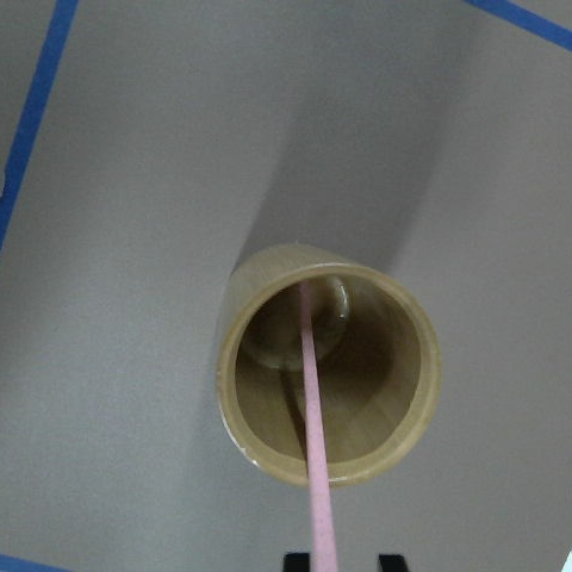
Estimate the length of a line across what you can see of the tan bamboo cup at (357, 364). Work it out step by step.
Actual span ≈ 8.1 cm
Edge pixels: (217, 364), (439, 364)
Span in pixels = 439 − 217 = 222 px
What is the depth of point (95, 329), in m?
0.306
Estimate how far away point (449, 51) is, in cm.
31.0
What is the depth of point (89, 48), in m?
0.285
